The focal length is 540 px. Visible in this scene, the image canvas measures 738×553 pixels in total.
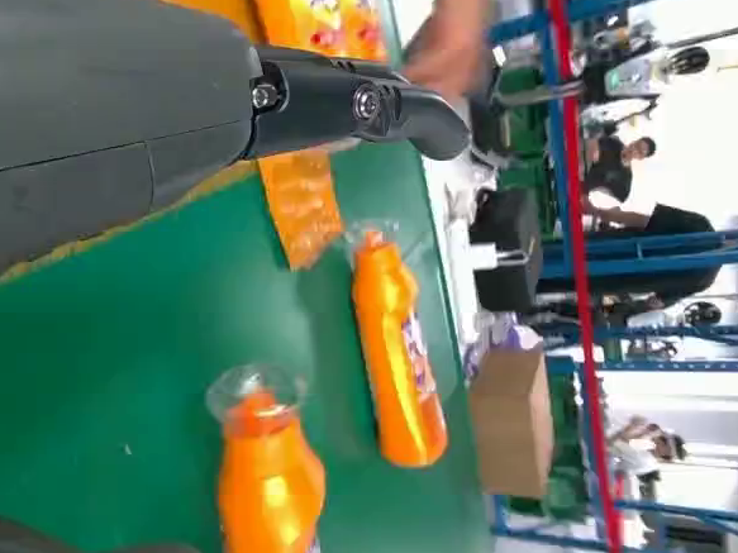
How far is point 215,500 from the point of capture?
415mm

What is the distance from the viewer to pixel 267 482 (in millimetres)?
373

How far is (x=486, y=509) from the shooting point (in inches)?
43.98

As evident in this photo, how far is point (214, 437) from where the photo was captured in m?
0.423

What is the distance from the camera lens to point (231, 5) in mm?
493
